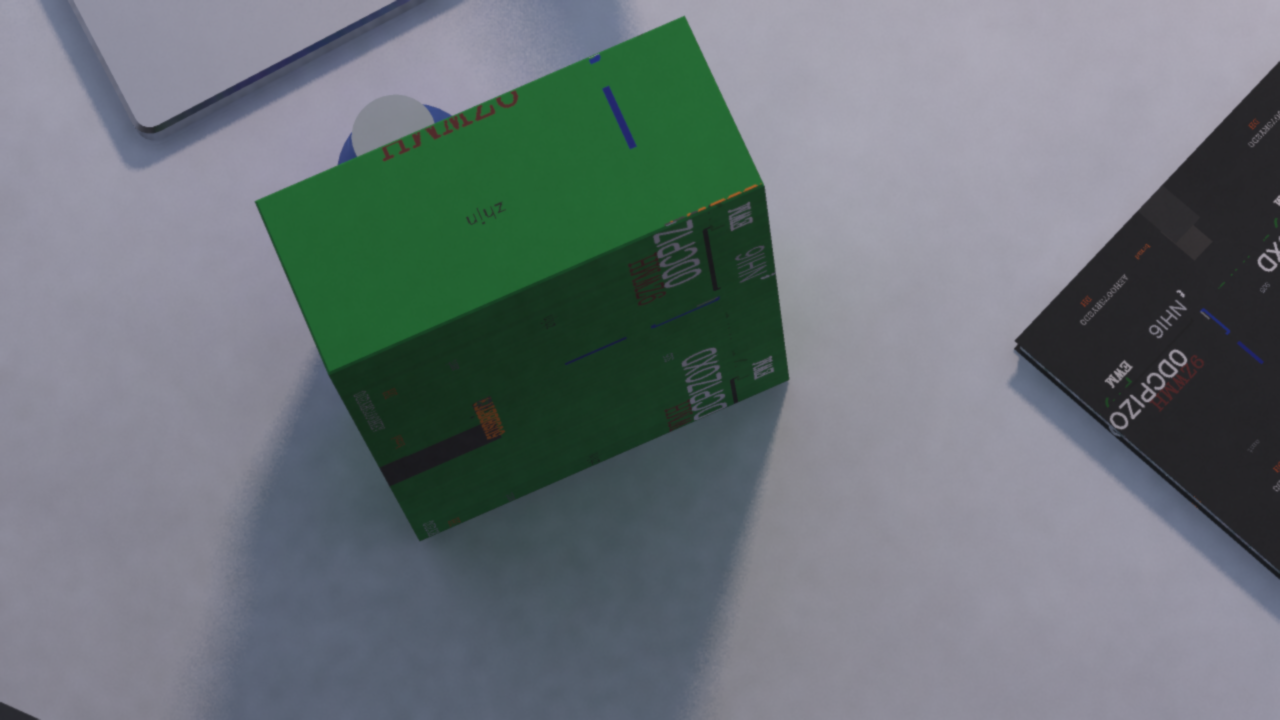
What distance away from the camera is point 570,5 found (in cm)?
152.1

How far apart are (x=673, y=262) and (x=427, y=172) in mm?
88

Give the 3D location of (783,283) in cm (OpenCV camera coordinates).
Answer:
(5.5, -2.9, 148.3)

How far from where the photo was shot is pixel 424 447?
1.357 m

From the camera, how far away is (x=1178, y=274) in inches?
57.52

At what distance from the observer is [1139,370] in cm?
145.2

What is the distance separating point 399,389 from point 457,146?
8.6cm

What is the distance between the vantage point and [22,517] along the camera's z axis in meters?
1.479

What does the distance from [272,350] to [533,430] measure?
0.145 m

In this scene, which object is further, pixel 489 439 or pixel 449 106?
pixel 449 106

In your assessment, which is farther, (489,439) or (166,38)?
(166,38)

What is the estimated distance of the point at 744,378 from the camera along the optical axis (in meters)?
1.444

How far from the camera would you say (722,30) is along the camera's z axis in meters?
1.513

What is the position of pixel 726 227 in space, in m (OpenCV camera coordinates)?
(0.028, -0.043, 1.272)

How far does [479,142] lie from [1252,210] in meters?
0.351

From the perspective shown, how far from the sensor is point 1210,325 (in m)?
1.455

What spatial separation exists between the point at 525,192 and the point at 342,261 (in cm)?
6.3

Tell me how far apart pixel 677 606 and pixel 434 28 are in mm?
252

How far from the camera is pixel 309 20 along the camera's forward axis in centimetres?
151.4

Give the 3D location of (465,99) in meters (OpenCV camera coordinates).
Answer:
(-0.068, -0.102, 1.513)

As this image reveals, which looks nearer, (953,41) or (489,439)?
(489,439)
